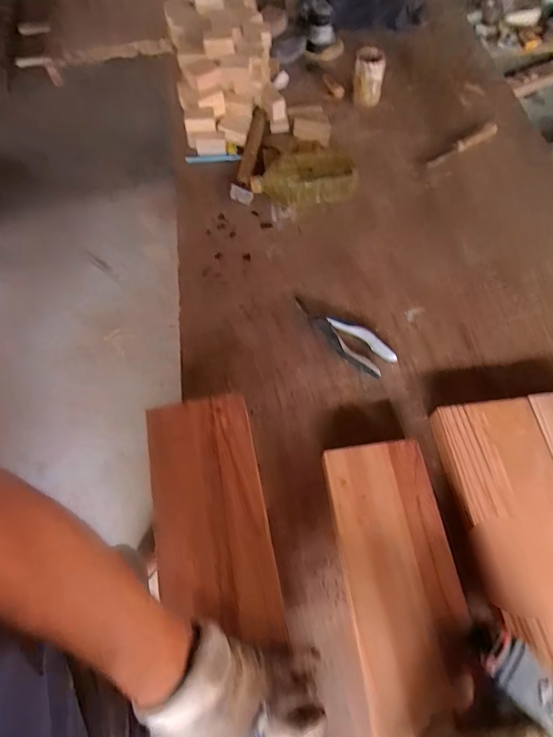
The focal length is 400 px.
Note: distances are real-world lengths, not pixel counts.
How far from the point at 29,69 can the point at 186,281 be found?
2.28m

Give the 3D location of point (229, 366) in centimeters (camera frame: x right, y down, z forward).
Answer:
(-7.7, -0.3, 66.1)

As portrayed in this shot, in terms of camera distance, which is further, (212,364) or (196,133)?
(196,133)

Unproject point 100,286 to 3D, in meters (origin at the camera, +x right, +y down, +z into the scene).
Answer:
(-0.759, -0.356, 1.747)

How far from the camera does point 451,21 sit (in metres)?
1.03

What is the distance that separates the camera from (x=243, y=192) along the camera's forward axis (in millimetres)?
818

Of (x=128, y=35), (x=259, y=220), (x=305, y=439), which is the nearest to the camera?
(x=305, y=439)

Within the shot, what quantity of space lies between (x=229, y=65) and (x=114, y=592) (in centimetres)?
97.4

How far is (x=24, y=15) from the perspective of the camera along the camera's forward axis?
80.10 inches

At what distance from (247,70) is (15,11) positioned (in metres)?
2.05

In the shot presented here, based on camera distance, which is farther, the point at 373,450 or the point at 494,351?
the point at 494,351

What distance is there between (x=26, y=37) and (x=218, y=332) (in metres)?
2.40

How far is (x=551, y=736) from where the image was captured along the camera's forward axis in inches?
15.44

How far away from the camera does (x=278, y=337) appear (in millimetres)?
698

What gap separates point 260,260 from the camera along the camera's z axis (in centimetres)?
78.5

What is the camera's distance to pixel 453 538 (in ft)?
1.94

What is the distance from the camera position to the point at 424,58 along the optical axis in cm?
102.4

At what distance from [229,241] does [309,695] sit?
711 millimetres

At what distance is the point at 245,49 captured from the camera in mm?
876

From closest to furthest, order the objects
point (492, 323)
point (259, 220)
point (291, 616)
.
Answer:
point (291, 616)
point (492, 323)
point (259, 220)

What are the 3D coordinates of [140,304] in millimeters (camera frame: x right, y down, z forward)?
(-562, -265, 1668)

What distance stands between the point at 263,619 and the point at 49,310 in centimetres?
167.9

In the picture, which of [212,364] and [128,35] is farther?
[128,35]
